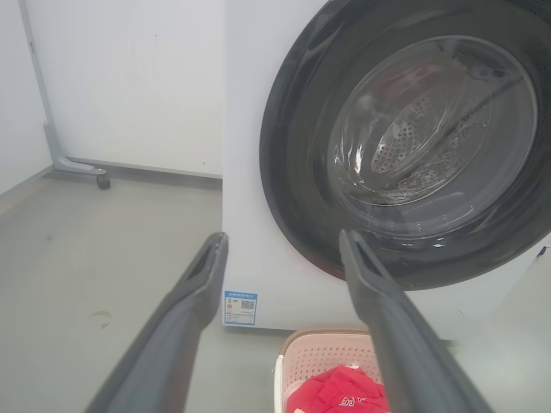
What depth would a depth sensor at the camera report for point x=500, y=114? (Unit: millimeters) Just the number.
=> 381
What depth would a depth sensor at the camera report for point x=156, y=277? (Unit: millimeters) Just the number.
=> 786
What depth would a depth sensor at the camera report for point x=388, y=17? (Unit: millimeters) Just the number.
=> 309
